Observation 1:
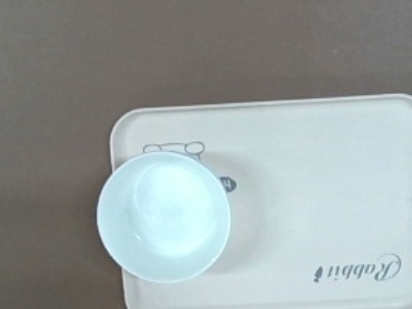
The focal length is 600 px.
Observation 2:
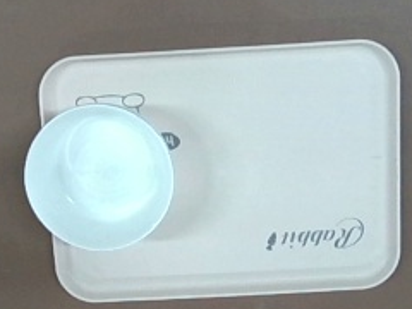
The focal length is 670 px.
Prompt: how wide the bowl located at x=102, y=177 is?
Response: 11.9 cm

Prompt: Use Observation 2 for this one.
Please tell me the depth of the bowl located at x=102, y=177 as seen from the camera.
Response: 57.1 cm

